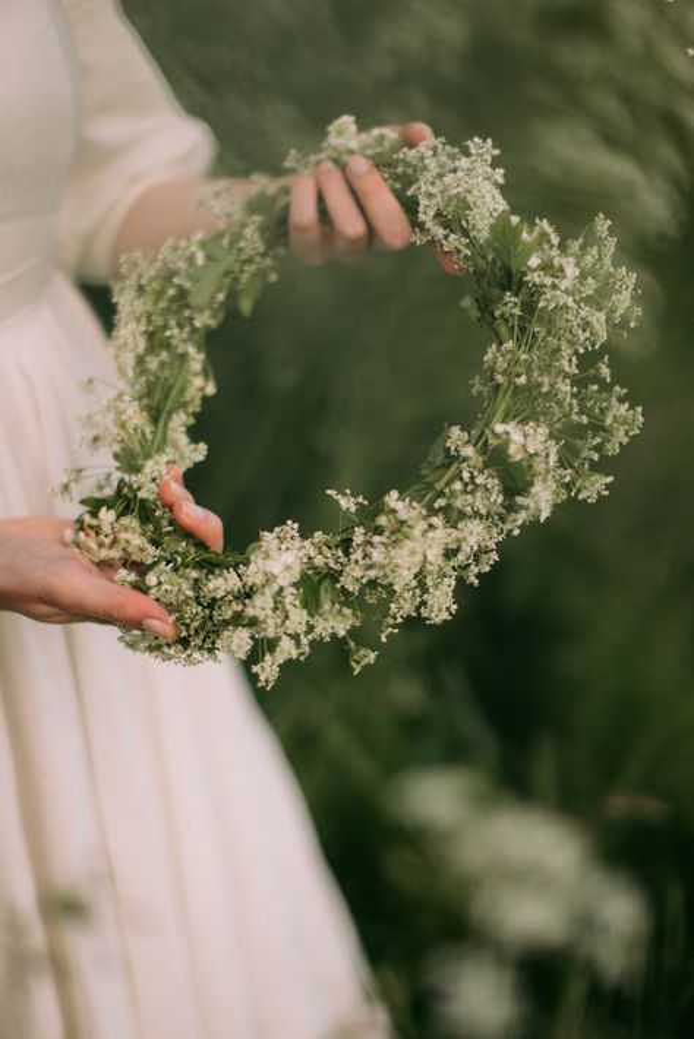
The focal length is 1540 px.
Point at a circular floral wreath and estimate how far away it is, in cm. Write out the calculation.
Location: (460, 467)
Edge pixels: (117, 572), (614, 248)
Apparent size = √((614 - 117)² + (572 - 248)²) = 593 px
Actual size ≈ 30.0 cm
Depth = focal length × actual size / apparent size = 1540 × 30.0 / 593 = 77.9 cm
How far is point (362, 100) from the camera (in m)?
0.996
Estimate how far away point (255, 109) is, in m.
0.999
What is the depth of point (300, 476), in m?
1.084
